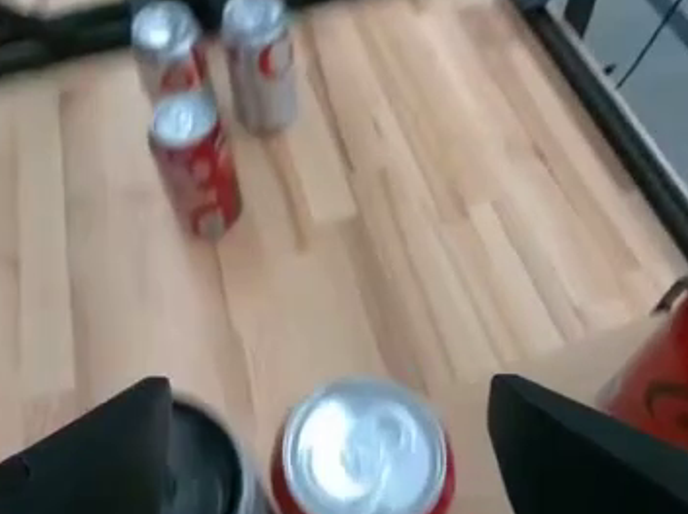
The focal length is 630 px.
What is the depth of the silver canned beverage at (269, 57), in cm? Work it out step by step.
Physical span ≈ 5.9 cm
Edge pixels: (229, 63), (293, 55)
Apparent span = sqrt((293 - 229)^2 + (63 - 55)^2) = 64 px
Distance from the camera = focal length * physical span / apparent span = 630 * 5.9 / 64 = 58.1 cm
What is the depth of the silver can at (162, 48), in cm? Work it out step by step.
Physical span ≈ 5.9 cm
Edge pixels: (134, 54), (199, 42)
Apparent span = sqrt((199 - 134)^2 + (54 - 42)^2) = 66 px
Distance from the camera = focal length * physical span / apparent span = 630 * 5.9 / 66 = 56.3 cm
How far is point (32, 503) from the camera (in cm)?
6.4
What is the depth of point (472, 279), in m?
0.542
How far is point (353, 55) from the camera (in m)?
0.697
